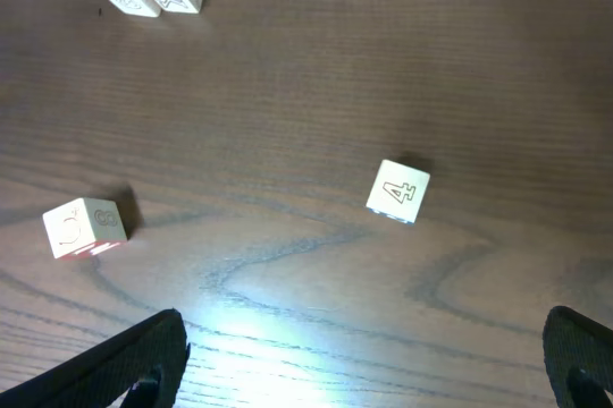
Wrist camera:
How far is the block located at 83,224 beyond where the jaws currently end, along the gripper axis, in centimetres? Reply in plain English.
The approach depth from the fingertips to the block located at 83,224 is about 13.0 cm.
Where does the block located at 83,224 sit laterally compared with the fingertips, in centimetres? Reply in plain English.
To line the gripper up with the block located at 83,224, it needs to move 17.5 cm to the left.
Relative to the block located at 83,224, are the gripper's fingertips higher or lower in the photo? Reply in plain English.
In the photo, the gripper's fingertips appear lower than the block located at 83,224.
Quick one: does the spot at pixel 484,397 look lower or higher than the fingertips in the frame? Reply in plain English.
In the frame, the spot at pixel 484,397 appears lower than the fingertips.
